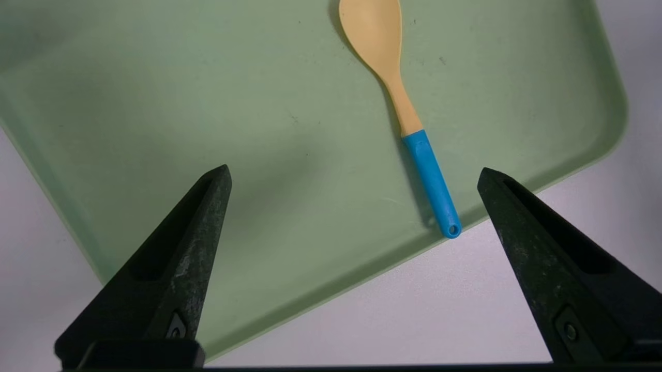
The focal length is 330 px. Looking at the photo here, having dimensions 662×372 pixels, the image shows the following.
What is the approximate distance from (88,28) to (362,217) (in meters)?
0.215

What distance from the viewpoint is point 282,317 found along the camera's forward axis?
0.238 metres

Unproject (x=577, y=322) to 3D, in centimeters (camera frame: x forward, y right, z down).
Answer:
(7.5, 5.6, 3.1)

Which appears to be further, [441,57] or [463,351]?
[463,351]

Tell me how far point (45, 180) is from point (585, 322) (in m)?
0.282

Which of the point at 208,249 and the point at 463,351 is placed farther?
the point at 463,351

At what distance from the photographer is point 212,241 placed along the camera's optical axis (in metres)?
0.102

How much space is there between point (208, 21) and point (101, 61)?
72mm

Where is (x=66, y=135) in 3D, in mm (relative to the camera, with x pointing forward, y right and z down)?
(212, -169, -34)

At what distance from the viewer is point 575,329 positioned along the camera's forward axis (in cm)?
7.6

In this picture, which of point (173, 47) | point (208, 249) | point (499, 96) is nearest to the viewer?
point (208, 249)

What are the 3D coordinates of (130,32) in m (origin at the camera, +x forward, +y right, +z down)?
(0.210, -0.127, -0.099)

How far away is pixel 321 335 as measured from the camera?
0.247 meters

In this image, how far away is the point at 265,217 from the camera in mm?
231

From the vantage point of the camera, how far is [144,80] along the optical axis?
21.4 centimetres

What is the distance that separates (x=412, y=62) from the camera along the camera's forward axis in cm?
23.0

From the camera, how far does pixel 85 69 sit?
0.209 meters

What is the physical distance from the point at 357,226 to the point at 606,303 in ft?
0.575

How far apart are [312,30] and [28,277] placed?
251 millimetres

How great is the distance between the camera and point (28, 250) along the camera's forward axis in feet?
0.719

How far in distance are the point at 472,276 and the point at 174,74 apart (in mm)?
257

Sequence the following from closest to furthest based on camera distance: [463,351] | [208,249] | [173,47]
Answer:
[208,249]
[173,47]
[463,351]
